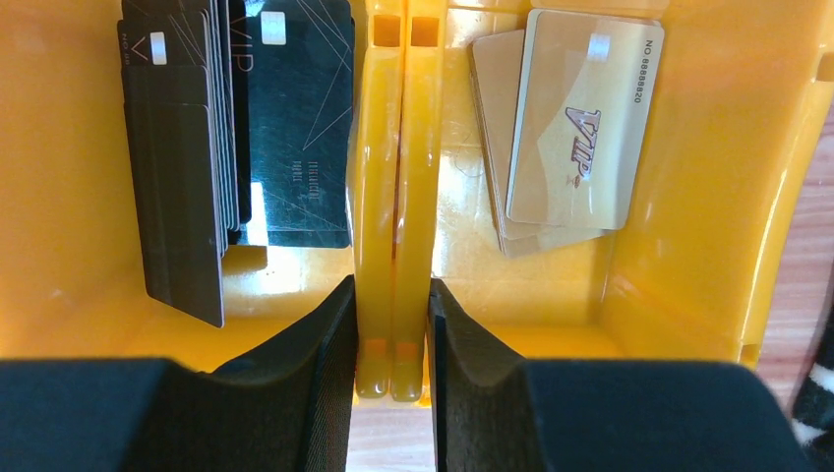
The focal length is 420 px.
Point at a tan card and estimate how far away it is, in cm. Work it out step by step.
Location: (592, 53)
Endpoints: (517, 113), (645, 128)
Size in pixels = sqrt((645 - 517)^2 + (128 - 113)^2) = 129 px
Physical size: about 6.2 cm
Depth = focal length * physical size / size in pixels = 420 * 6.2 / 129 = 20.2 cm
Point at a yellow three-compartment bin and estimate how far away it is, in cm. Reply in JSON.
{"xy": [655, 290], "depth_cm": 18.5}
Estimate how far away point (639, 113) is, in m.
0.194
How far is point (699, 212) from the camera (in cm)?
16.5
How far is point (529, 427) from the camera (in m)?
0.033
